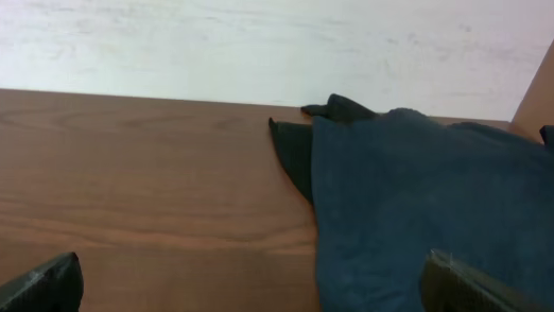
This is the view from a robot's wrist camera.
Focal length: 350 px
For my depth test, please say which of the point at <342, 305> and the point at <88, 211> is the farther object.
The point at <88, 211>
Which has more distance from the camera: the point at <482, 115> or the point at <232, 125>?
The point at <482, 115>
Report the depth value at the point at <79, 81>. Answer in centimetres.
56.1 cm
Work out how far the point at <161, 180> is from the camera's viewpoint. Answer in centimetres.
39.6 cm
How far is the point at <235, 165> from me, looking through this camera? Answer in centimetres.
44.5 cm
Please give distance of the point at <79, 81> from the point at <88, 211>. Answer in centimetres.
32.7 cm
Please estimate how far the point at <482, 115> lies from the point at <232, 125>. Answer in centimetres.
48.0 cm
